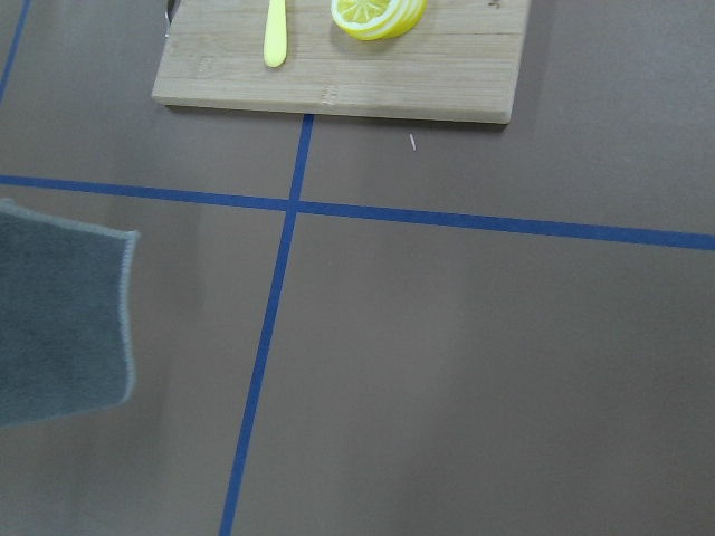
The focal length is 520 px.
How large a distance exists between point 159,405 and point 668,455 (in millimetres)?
380

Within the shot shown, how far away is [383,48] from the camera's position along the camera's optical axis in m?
0.414

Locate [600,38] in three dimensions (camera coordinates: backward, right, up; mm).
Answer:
(-373, 175, 165)

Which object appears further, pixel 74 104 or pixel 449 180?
pixel 74 104

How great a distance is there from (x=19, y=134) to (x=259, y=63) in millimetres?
306

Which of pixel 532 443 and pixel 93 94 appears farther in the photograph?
pixel 93 94

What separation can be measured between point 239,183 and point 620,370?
330mm

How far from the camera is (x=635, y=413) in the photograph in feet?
1.063

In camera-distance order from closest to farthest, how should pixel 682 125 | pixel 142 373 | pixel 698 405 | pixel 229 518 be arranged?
pixel 698 405 → pixel 682 125 → pixel 229 518 → pixel 142 373

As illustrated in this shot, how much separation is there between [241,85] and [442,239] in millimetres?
227

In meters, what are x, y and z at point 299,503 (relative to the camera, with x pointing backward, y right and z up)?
(-0.383, -0.044, -0.176)

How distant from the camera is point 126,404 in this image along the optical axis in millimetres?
450

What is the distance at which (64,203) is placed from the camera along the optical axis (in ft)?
1.705

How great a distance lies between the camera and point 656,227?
33.9 cm

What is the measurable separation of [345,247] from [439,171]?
0.094 m

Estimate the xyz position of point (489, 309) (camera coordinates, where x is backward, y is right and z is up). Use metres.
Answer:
(-0.365, 0.092, -0.031)

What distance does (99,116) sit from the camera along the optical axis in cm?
52.6

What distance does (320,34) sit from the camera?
437 millimetres

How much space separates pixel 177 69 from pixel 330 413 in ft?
1.126

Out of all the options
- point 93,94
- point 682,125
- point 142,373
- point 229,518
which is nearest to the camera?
point 682,125

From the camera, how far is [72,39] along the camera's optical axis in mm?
562

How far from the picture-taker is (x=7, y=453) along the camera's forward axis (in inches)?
19.06

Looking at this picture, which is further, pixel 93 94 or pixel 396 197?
pixel 93 94
